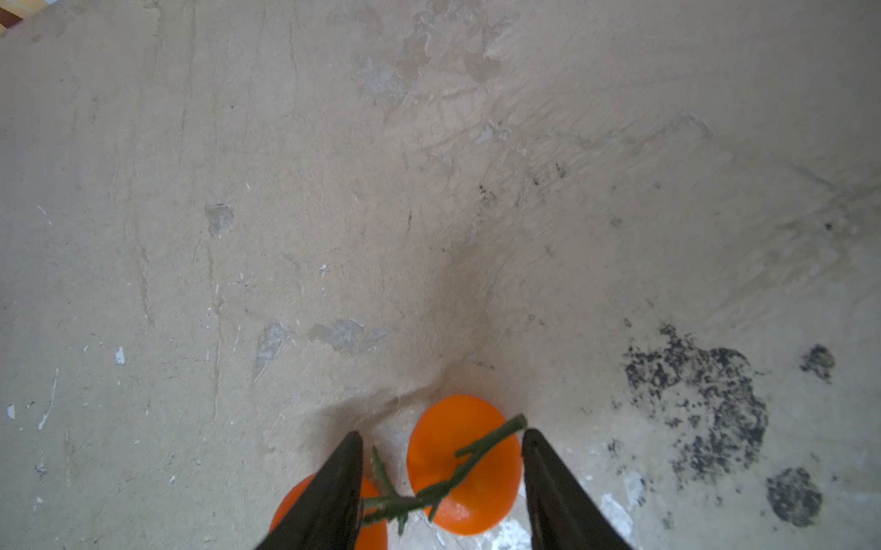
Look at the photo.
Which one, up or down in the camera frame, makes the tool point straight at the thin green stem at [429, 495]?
down
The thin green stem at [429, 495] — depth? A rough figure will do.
10 cm
